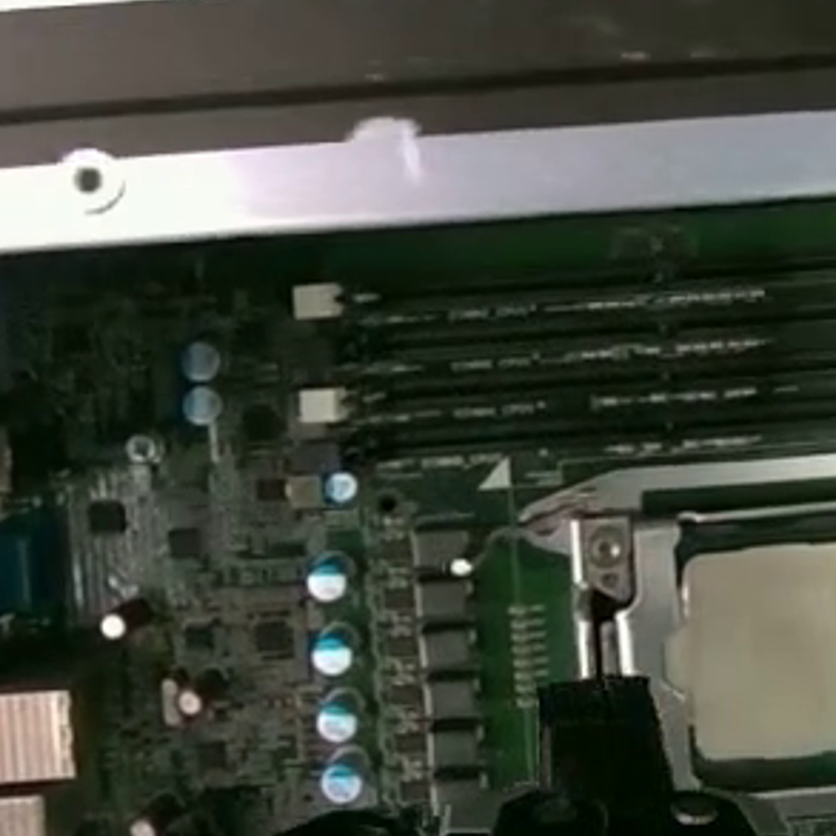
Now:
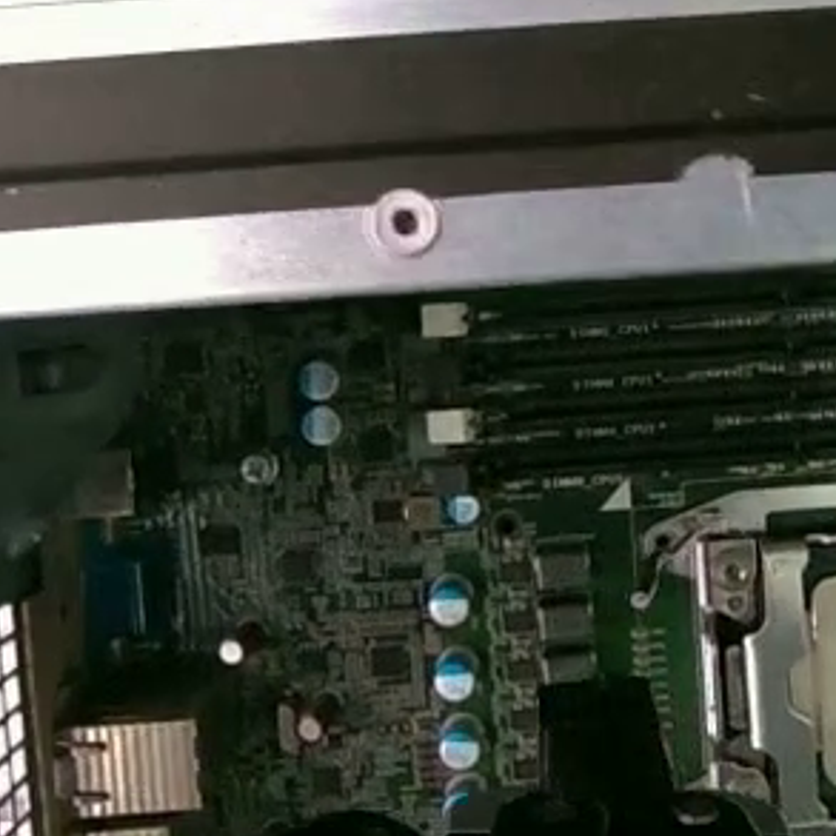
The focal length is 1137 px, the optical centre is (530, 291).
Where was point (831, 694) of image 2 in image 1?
[703, 670]
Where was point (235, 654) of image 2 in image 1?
[117, 629]
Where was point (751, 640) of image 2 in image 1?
[624, 616]
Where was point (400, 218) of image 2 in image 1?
[84, 177]
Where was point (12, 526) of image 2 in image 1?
out of view
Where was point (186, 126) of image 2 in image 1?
out of view
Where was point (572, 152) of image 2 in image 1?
[245, 114]
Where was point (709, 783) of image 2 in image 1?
hidden
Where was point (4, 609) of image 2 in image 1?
out of view
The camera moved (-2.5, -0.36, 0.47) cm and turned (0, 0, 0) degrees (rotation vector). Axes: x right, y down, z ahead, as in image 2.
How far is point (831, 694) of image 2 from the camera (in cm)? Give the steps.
In image 1: (703, 670)
Lens distortion: small
Corrected for the turn = (703, 670) rotated by (0, 0, 0) degrees = (703, 670)
Disparity in x = 703 - 831 = -128 px
Pixels from centre = 703 - 530 = 173 px
Depth = (focal length * move right - pixels from centre * move ahead) / disparity = (1137 * (-2.5) - 173 * 0.47) / (-128) = (-2842.5 - 81.31) / (-128) = -2923.81 / (-128) = 22.8 cm
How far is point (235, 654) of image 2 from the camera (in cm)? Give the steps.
In image 1: (117, 629)
Lens distortion: small
Corrected for the turn = (117, 629) rotated by (0, 0, 0) degrees = (117, 629)
Disparity in x = 117 - 235 = -118 px
Pixels from centre = 117 - 530 = -413 px
Depth = (focal length * move right - pixels from centre * move ahead) / disparity = (1137 * (-2.5) - (-413) * 0.47) / (-118) = (-2842.5 - (-194.11)) / (-118) = -2648.39 / (-118) = 22.4 cm
